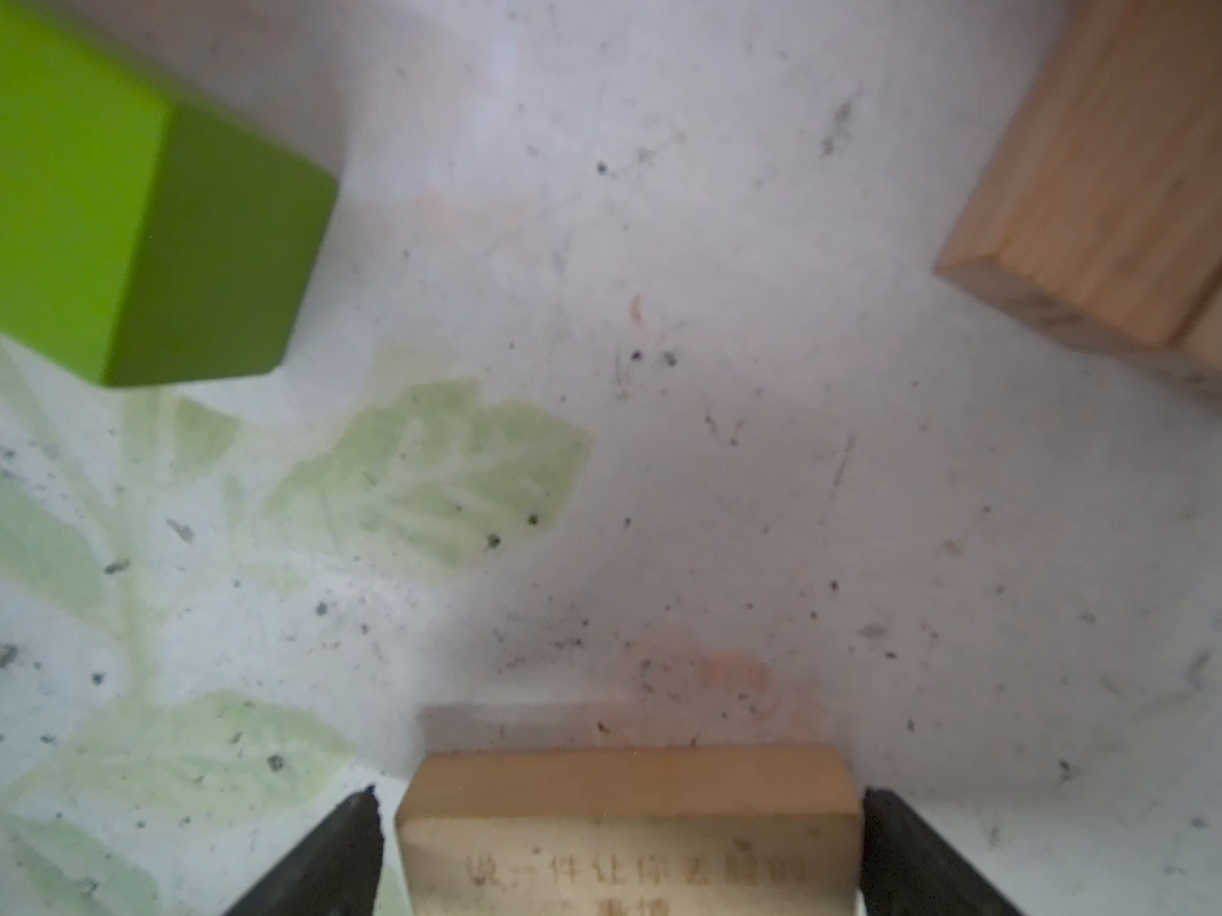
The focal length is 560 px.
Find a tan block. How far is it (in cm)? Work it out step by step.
Pixel: (610, 843)
Edges: (401, 847), (860, 840)
Span in pixels = √((860 - 401)² + (847 - 840)²) = 459 px
Physical span ≈ 7.2 cm
Distance from the camera = focal length · physical span / span in pixels = 560 · 7.2 / 459 = 8.8 cm
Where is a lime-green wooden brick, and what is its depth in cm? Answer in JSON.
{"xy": [53, 182], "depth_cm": 5.3}
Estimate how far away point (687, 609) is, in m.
0.09
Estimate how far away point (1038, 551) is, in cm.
8.8
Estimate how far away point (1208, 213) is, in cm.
6.1
